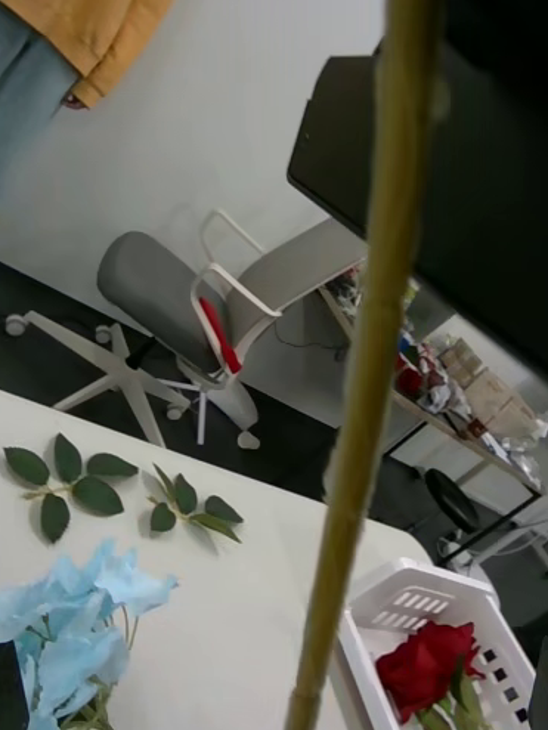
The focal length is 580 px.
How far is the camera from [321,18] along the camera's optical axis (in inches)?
72.89

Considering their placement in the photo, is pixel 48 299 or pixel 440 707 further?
pixel 48 299

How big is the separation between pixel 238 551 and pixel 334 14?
5.966 ft

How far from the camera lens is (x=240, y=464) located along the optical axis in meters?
2.357

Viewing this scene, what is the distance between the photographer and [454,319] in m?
3.009

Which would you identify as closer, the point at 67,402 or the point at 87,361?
the point at 67,402

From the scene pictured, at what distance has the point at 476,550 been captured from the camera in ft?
11.514

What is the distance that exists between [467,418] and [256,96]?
1.584 metres

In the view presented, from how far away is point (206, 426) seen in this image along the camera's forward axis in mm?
2378

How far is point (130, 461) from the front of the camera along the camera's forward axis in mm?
622

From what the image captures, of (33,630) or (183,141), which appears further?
(183,141)

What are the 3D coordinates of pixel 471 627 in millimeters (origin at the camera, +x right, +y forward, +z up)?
(260, 753, -346)

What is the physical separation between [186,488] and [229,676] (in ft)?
0.668

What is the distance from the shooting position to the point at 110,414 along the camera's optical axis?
195.0 cm

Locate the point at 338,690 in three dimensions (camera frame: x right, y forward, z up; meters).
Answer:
(0.069, 0.609, -0.346)

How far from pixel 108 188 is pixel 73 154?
0.533ft

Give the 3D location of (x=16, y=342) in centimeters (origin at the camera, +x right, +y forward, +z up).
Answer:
(-82.1, 185.6, 7.3)

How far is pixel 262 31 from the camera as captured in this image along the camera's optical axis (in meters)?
1.823

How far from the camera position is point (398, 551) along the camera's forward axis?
98.3 cm

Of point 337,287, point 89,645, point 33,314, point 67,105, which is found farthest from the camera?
point 337,287

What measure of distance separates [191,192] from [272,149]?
333 mm

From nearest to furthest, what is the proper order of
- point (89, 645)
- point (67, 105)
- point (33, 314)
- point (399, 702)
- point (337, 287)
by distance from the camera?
point (89, 645), point (399, 702), point (67, 105), point (33, 314), point (337, 287)

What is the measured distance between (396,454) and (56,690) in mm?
3706
